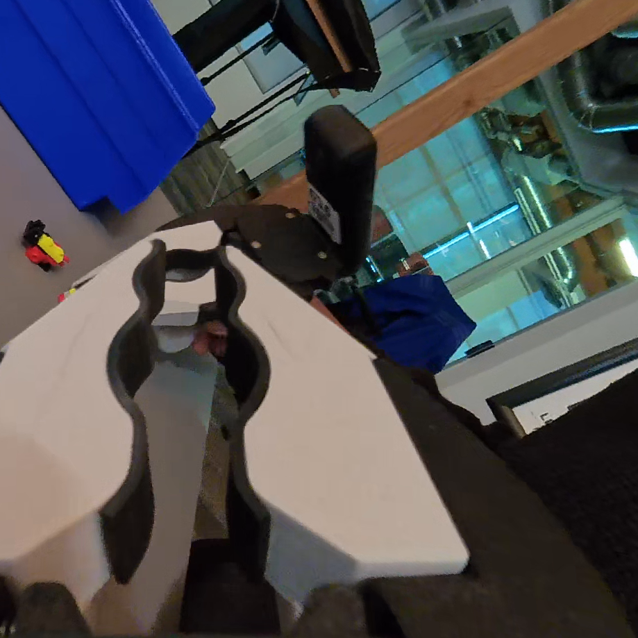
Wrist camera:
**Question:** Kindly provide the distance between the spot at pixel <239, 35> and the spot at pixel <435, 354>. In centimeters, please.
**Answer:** 156.6 centimeters

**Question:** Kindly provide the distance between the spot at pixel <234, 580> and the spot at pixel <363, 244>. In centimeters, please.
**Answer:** 20.8 centimeters

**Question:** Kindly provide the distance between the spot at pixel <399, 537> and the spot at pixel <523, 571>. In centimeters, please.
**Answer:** 1.3 centimeters

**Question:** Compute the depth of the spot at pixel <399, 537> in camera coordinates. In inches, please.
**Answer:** 2.8 inches

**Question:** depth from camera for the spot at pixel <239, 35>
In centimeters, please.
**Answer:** 237.0 centimeters

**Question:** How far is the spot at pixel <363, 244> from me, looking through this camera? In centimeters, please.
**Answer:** 36.5 centimeters

